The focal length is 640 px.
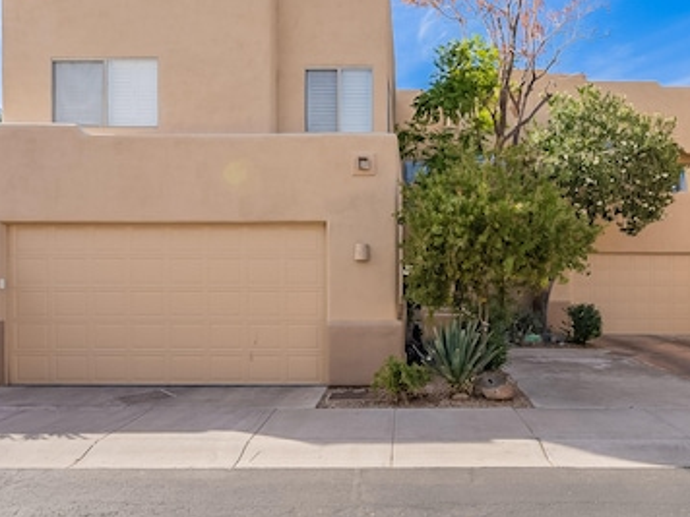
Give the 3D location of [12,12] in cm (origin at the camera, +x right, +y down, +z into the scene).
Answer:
(-659, -489, 1359)

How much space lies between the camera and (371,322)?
408 inches

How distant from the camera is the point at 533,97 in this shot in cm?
1931

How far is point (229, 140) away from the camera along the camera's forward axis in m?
10.8

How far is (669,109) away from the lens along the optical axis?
19.1 m

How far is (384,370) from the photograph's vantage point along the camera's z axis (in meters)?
8.94

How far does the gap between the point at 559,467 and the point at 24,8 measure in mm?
13351

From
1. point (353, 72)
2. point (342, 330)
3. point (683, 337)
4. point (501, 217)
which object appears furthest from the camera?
point (683, 337)

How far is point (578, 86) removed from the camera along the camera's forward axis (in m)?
18.5

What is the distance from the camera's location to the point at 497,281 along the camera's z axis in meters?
9.17

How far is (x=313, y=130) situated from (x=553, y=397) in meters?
7.44

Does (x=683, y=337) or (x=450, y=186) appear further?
(x=683, y=337)

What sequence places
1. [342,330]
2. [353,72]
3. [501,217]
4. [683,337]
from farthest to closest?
1. [683,337]
2. [353,72]
3. [342,330]
4. [501,217]

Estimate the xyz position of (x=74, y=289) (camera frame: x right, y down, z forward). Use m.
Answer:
(-4.49, 0.54, 11.00)

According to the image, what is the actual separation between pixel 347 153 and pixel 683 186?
44.7ft

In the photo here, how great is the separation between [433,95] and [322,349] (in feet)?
24.3

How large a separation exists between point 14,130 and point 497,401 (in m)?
8.83

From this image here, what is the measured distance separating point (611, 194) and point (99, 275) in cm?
1198

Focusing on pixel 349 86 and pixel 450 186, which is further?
pixel 349 86

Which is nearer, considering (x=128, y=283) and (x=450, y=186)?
(x=450, y=186)

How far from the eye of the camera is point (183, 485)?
589 centimetres

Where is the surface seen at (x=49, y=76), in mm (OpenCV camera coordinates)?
(-5866, -3613, 13464)

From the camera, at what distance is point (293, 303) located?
1068cm
